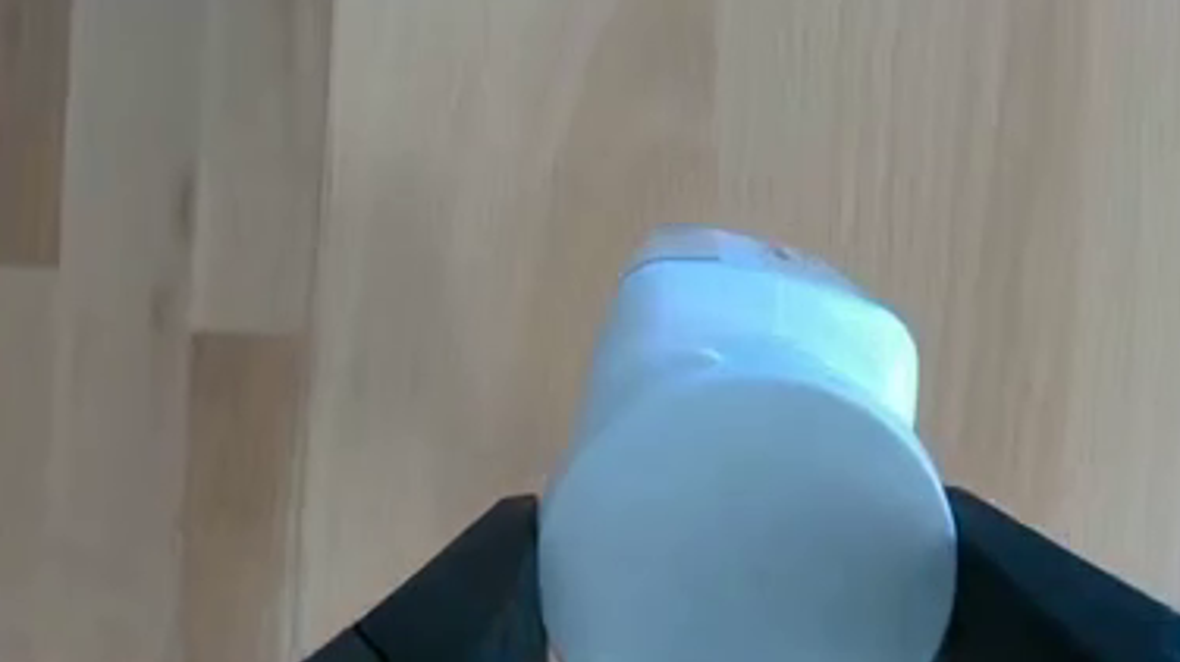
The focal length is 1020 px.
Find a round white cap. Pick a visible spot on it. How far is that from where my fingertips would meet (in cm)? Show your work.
Where the fingertips would meet: pixel (740, 538), depth ≈ 10.9 cm
Round white cap: pixel (748, 519), depth ≈ 9.1 cm
Forward = object depth - fingertip depth = 9.1 - 10.9 = -1.8 cm
Right of the fingertips ≈ -0.1 cm
Down from the fingertips ≈ -0.5 cm
Straight-line distance = √(forward² + right² + down²) = √((-1.8)² + (-0.1)² + (-0.5)²) = 1.9 cm
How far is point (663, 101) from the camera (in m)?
0.215
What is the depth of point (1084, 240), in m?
0.226
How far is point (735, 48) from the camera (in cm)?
21.7
